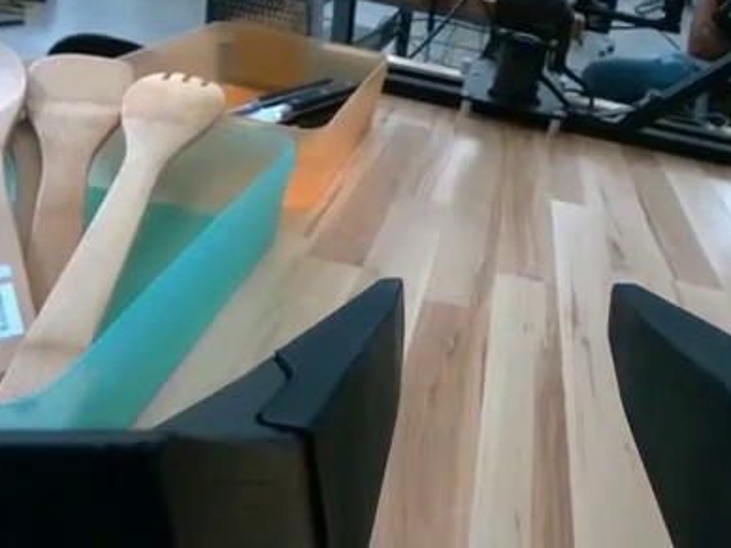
Give me the side offset to the pale wooden spatula @ (80, 85), measured from the fingertips. I need it in cm. Leave out the unit. Use signs: + is left. 24.0
Tell me the along-axis distance from the gripper's tips to the pale wooden spatula @ (80, 85). I need it in cm. Leave out the unit. 27.5
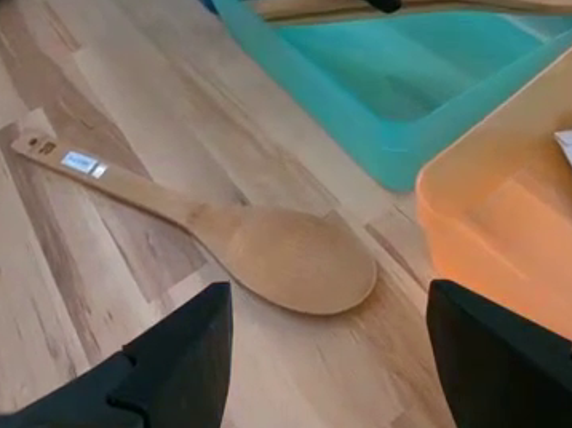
Give me the side offset to the wooden spoon @ (296, 257), measured from the fingertips. I need it in cm. Leave out the unit. Positive means left. 0.7
Tell me the along-axis distance from the gripper's tips to the wooden spoon @ (296, 257). I need it in cm. Leave out the unit. 17.8
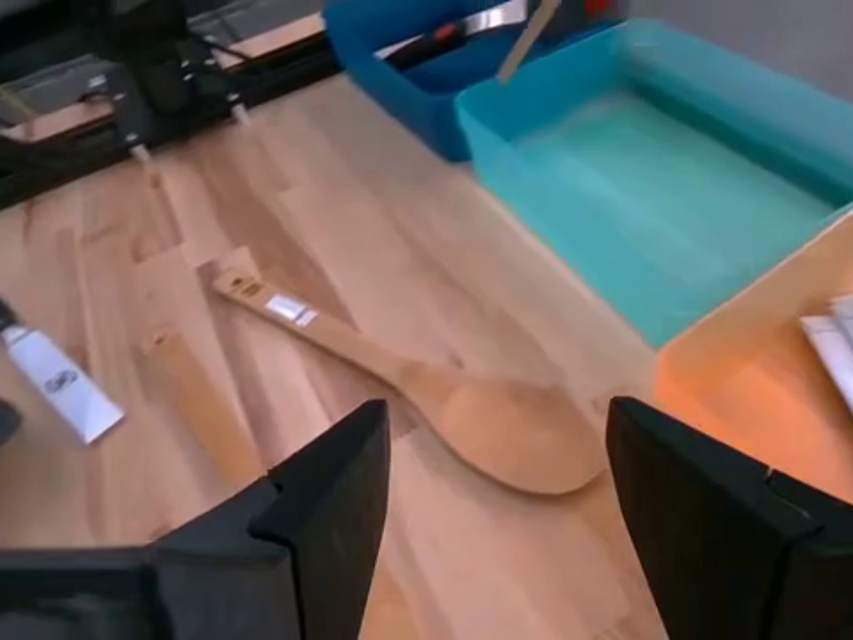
Give me the side offset to the knife @ (77, 399), measured from the fingertips. I need it in cm. Leave out the unit. Use signs: + is left. 25.8
Tell me the along-axis distance from the gripper's tips to the orange bin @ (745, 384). I need it in cm. Leave out the unit. 18.7
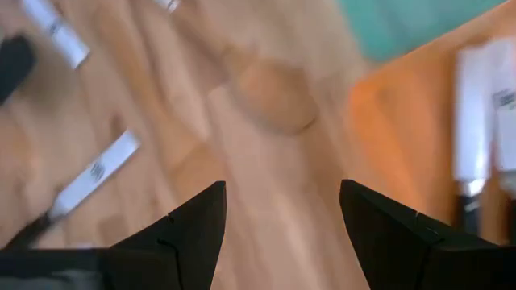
Give me the side offset to the black handle @ (468, 201), measured from the fingertips. I need it in cm. Leave out the unit. Use signs: + is left. -17.7
Tell me the along-axis distance from the gripper's tips to the knife @ (122, 148). I need it in cm. Leave out the unit. 18.9
